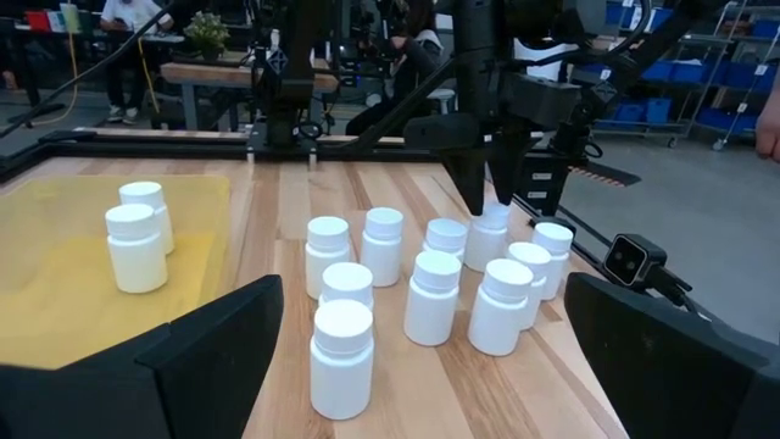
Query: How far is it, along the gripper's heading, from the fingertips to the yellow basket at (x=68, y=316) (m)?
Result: Approximately 0.171m.
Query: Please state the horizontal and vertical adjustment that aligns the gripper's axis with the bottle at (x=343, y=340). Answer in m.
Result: Shift 0.039m left and 0.085m down.
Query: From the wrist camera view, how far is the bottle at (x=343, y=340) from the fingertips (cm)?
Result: 13.2cm.
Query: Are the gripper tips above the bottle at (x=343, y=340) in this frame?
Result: Yes.
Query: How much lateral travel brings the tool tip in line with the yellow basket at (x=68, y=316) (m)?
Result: Approximately 0.271m left.
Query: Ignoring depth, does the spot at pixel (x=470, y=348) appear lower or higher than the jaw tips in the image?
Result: In the image, the spot at pixel (x=470, y=348) appears lower than the jaw tips.
